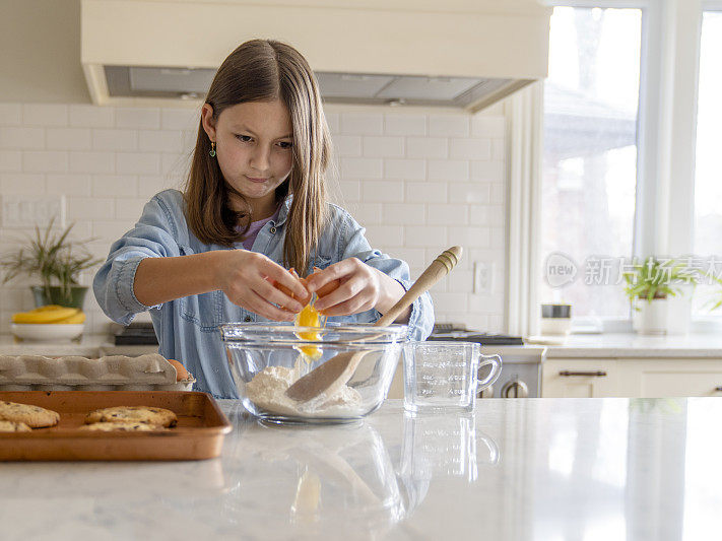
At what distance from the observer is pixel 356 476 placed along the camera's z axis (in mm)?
739

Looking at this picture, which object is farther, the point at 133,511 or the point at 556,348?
the point at 556,348

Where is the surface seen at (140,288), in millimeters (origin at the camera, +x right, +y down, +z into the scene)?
(-326, 27, 1211)

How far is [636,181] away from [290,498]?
3170 mm

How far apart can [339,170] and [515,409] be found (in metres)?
2.09

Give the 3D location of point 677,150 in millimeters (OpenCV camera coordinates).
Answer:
(1341, -507, 3450)

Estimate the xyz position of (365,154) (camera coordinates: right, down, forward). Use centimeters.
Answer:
(2, -45, 314)

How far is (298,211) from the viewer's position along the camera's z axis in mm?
1485

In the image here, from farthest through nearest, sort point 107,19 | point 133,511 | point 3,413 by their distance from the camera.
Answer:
point 107,19, point 3,413, point 133,511

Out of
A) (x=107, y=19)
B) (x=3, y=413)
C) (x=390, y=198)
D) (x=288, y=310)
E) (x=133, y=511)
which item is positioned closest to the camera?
(x=133, y=511)

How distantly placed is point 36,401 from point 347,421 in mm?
362

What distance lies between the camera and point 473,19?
2594mm

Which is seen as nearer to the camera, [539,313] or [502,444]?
[502,444]

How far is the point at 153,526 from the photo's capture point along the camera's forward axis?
1.95 feet

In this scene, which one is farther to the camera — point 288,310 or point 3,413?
point 288,310

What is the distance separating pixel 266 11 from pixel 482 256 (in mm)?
1275

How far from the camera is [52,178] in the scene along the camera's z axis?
3.00 meters

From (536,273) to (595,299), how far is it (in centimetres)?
42

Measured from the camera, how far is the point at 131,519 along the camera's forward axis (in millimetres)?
610

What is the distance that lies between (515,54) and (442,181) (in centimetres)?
69

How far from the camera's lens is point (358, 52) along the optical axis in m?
2.55

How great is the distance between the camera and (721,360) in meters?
2.80

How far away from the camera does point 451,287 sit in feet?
10.5
